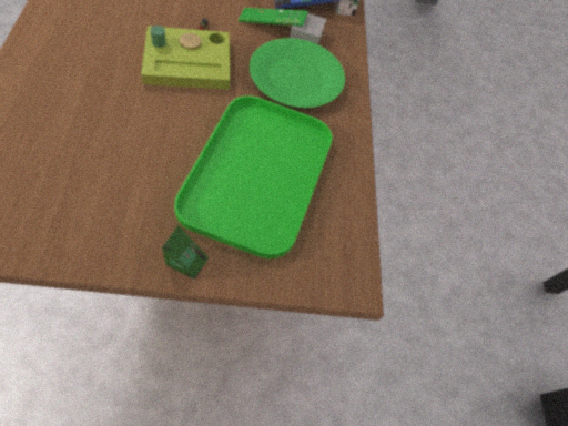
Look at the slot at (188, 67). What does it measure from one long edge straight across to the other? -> 1.2 inches
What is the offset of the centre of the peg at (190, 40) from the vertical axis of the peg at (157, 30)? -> 2.5 inches
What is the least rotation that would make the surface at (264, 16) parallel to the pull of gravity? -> 74°
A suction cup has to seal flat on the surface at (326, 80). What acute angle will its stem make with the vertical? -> 18°
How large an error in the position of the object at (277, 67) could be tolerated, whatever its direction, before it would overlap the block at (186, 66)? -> 1.6 inches
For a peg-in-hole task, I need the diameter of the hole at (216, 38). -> 1.4 inches
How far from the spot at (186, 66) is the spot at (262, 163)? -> 10.5 inches
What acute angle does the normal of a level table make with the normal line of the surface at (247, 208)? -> 0°
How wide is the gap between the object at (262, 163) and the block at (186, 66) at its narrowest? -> 1.6 inches
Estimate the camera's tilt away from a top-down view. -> 31°
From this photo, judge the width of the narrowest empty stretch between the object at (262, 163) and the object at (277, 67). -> 0.3 inches
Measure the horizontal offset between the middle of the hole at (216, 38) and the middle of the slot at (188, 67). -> 4.2 inches
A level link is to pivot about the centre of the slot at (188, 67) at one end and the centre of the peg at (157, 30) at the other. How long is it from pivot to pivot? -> 3.5 inches
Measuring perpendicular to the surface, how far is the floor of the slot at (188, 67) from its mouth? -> 0.2 inches
